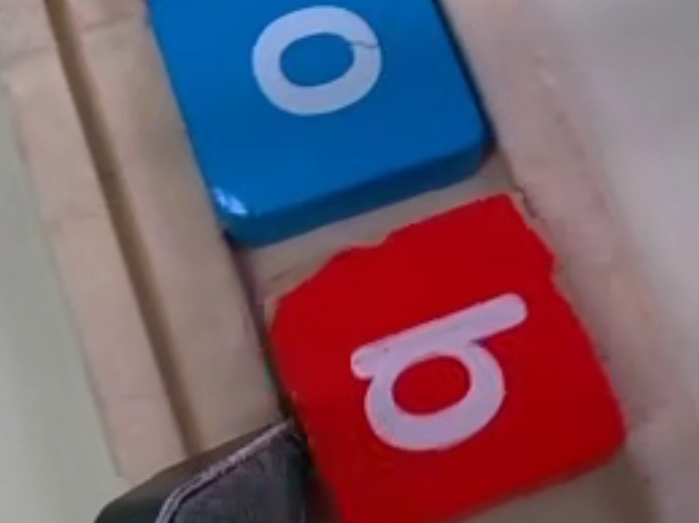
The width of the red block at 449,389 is 3.0 cm.
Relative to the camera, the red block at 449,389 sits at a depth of 10.8 cm.
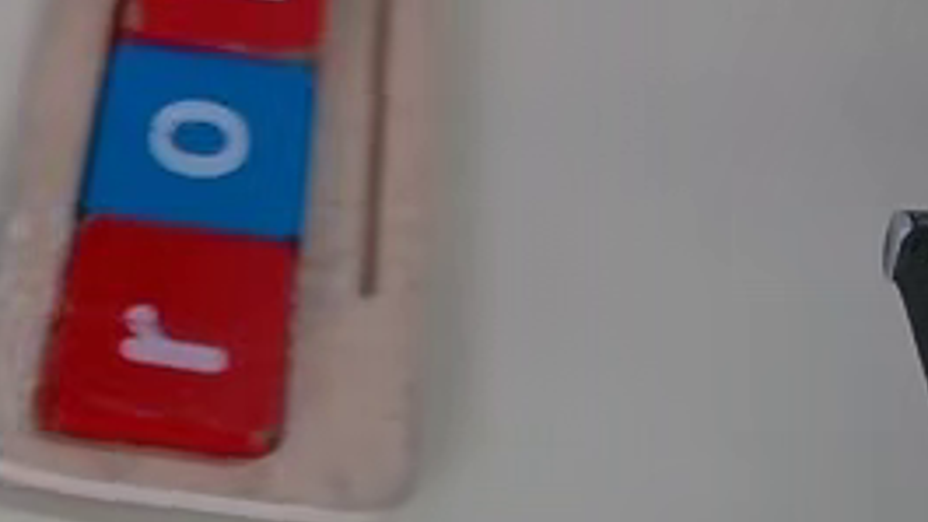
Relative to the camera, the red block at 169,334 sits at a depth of 18.7 cm.
